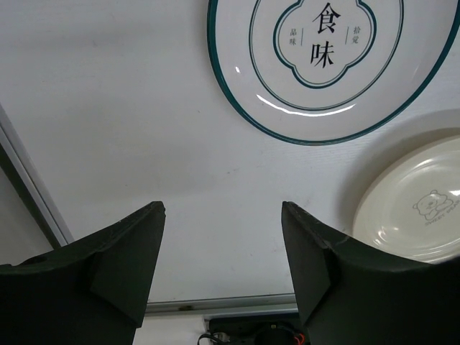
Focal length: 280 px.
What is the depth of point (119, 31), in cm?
21.8
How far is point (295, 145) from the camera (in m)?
0.274
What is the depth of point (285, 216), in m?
0.133
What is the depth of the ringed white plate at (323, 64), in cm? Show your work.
Physical span ≈ 18.3 cm
Opposite edges: (215, 72), (435, 72)
Span in pixels = 435 - 215 = 220 px
Depth = focal length · physical span / span in pixels = 280 · 18.3 / 220 = 23.3 cm
